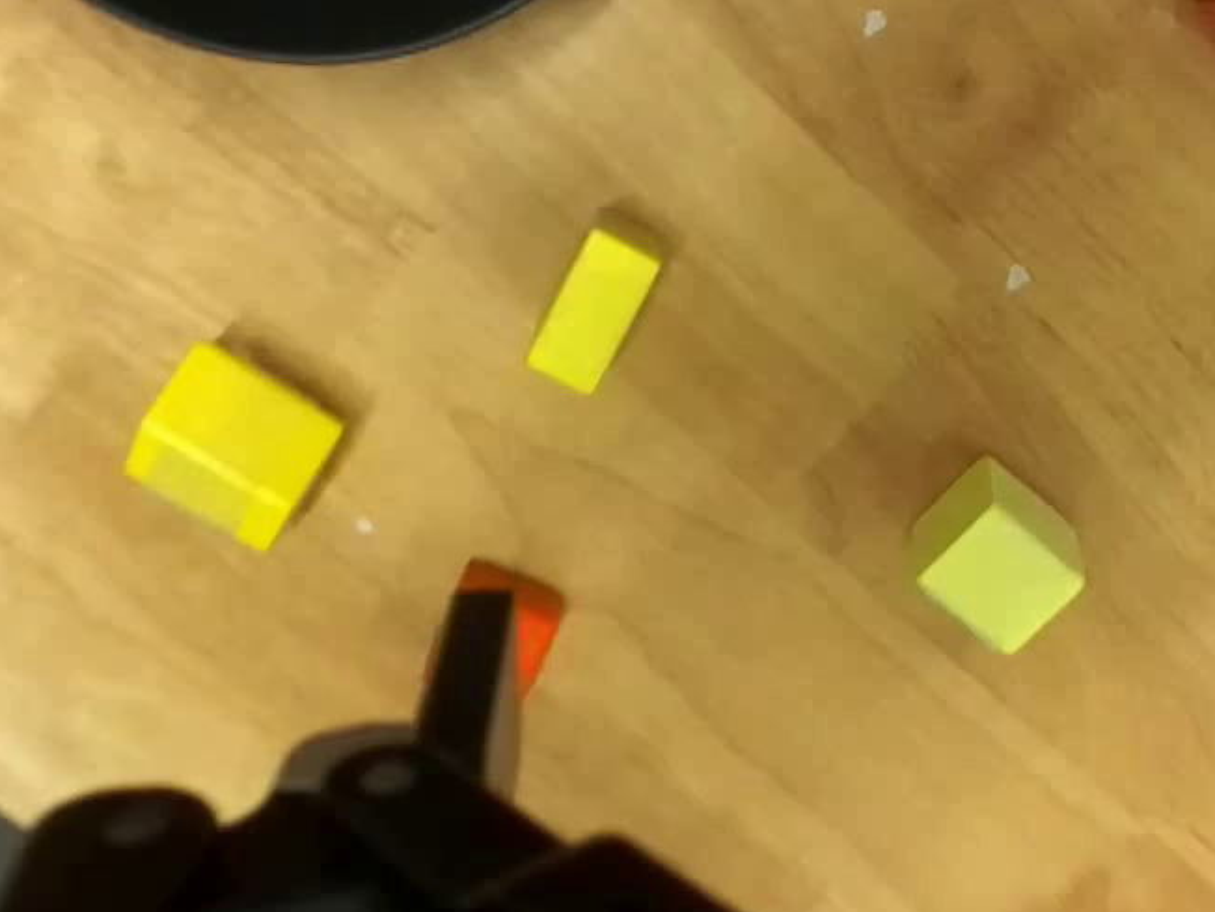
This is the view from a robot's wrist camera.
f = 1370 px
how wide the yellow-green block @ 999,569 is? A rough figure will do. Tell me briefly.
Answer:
42 millimetres
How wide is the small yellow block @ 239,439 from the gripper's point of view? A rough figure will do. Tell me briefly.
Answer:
41 millimetres
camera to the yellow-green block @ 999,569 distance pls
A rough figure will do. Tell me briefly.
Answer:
Approximately 344 millimetres.
